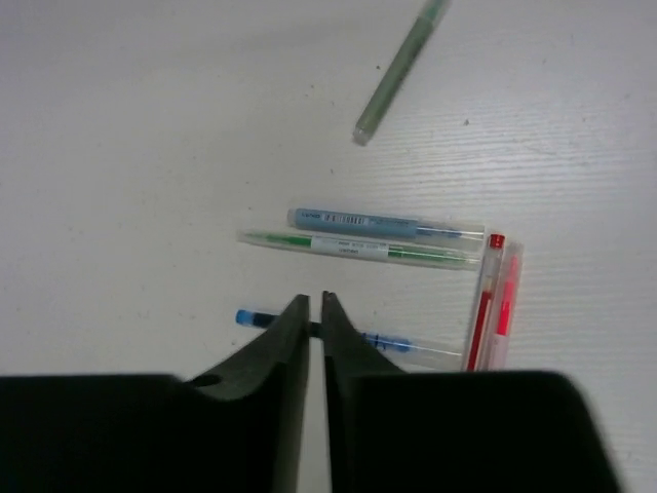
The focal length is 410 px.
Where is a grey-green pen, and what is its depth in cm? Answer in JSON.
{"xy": [384, 95], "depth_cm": 24.8}
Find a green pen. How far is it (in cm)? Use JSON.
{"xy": [313, 243], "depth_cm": 25.3}
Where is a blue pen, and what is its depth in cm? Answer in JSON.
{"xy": [453, 235], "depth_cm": 23.6}
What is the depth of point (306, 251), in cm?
26.1
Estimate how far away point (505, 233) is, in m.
0.23
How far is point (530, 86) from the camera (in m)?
0.24
